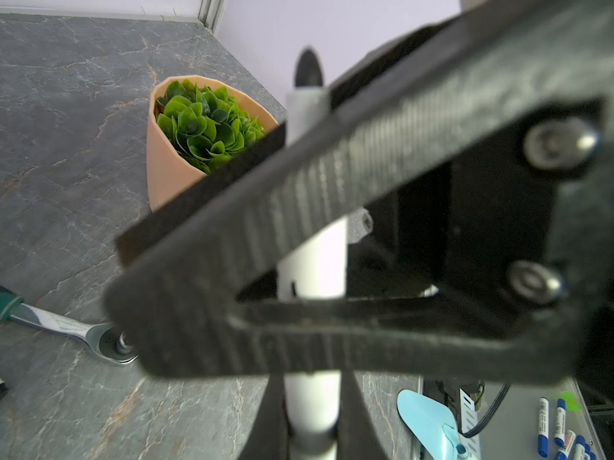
Seen from the camera, the spot at [86, 238] lies at a depth of 9.4 in.
The estimated depth of the spot at [111, 67] from the camera is 14.0 in.
The spot at [43, 188] sits 9.4 in from the camera.
